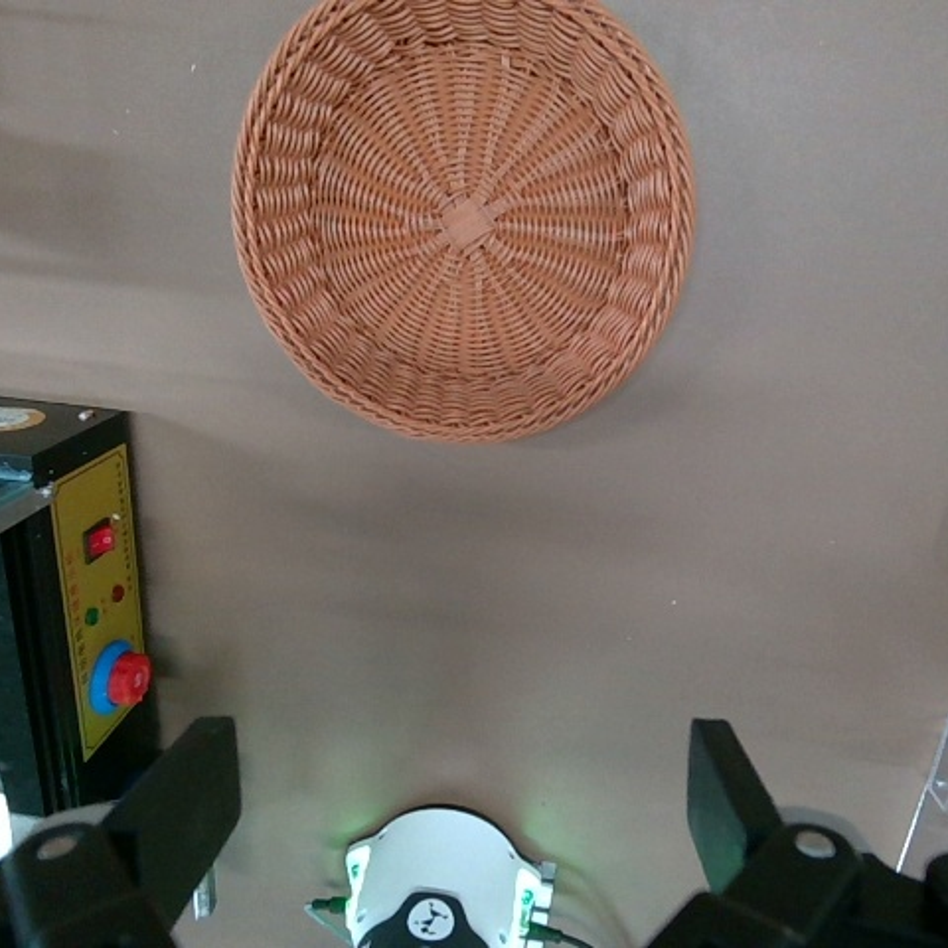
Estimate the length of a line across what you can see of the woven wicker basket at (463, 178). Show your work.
Real size ≈ 29.0 cm
Edges: (234, 221), (692, 221)
Size in pixels = 692 − 234 = 458 px
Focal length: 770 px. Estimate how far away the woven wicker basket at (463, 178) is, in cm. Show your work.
Depth = focal length × real size ÷ size in pixels = 770 × 29.0 ÷ 458 = 48.8 cm
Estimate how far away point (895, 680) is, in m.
0.644
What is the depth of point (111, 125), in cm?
52.6
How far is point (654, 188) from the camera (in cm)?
48.9
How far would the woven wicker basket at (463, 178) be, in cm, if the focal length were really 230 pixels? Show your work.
Depth = focal length × real size ÷ size in pixels = 230 × 29.0 ÷ 458 = 14.6 cm
